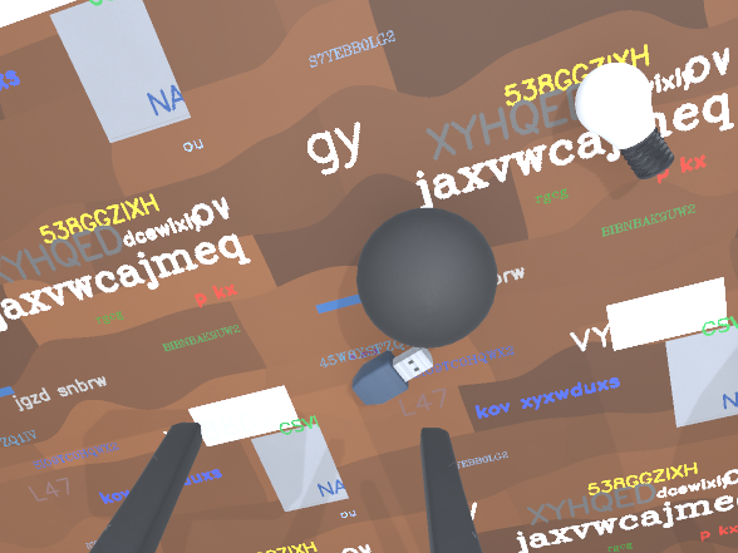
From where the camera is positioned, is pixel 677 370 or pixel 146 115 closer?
pixel 146 115

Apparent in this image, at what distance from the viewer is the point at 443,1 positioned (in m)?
0.172

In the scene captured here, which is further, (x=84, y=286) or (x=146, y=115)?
(x=84, y=286)

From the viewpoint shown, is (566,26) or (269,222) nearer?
(566,26)

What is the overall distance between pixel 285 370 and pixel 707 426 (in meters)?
0.162

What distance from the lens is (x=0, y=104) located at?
18.9 cm

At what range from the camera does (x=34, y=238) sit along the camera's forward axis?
0.678 feet

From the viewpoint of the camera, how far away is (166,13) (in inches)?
6.95

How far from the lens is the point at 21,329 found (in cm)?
22.1

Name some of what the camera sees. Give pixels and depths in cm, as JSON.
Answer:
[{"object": "bulb", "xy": [624, 117], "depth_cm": 16.3}, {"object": "ball", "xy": [427, 277], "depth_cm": 16.2}, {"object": "plug", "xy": [389, 375], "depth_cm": 21.0}]

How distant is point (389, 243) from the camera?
16.8 cm

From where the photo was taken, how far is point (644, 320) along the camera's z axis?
209mm

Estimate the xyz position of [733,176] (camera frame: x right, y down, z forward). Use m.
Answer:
(0.116, -0.032, 0.188)

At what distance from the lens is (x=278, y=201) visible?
0.649ft

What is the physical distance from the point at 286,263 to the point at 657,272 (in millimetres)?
126

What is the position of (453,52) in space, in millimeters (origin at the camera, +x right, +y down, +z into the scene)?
(25, -67, 177)

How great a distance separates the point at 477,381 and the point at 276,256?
0.087 metres

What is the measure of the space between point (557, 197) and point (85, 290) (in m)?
0.165
